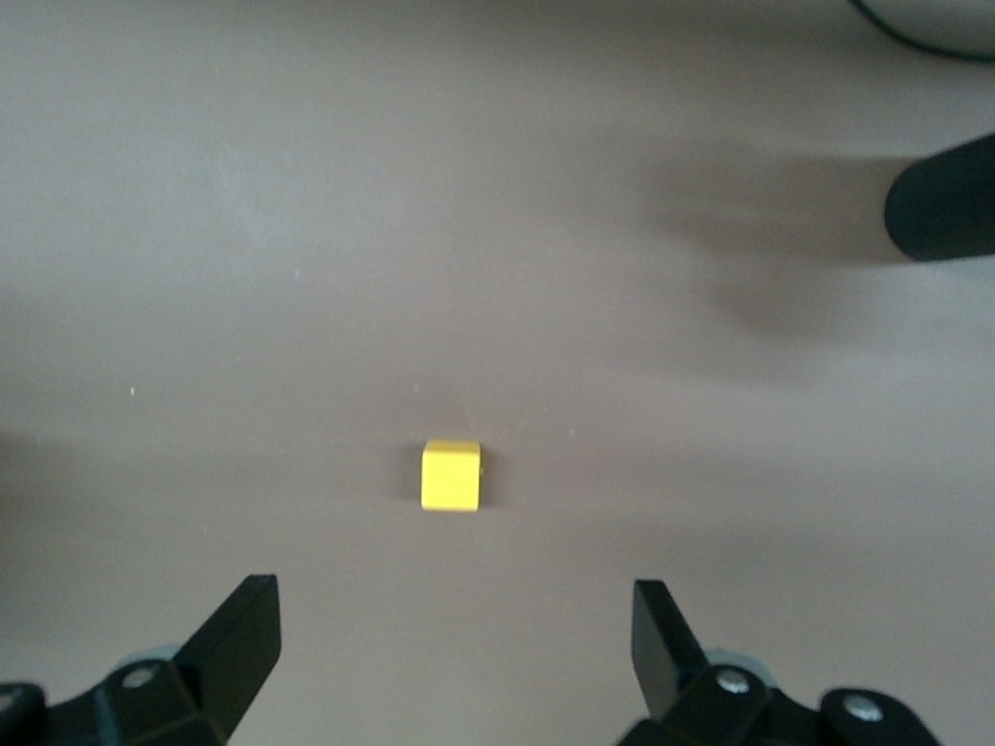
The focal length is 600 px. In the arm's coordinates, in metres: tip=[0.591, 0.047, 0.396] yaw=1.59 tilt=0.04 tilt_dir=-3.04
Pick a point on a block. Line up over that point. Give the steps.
Block: at (451, 476)
Where the gripper would land: (487, 405)
Error right in the picture ≈ -0.032 m
Error up in the picture ≈ -0.054 m
Picture right, in the arm's axes = (cos(yaw), sin(yaw)) = (cos(1.59), sin(1.59)) = (-0.019, 1.000)
Picture up, in the arm's axes = (-sin(yaw), cos(yaw)) = (-1.000, -0.019)
Move = error right · picture right + error up · picture up = -0.032 · (-0.019, 1.000) + (-0.054) · (-1.000, -0.019) = (0.055, -0.031) m
New position = tip + move = (0.591, 0.047) + (0.055, -0.031) = (0.646, 0.016) m
Distance to move = √(0.055² + (-0.031)²) = 0.063 m
Lined up to begin with (within 0.02 m)? 0.063 ≥ 0.02, so no
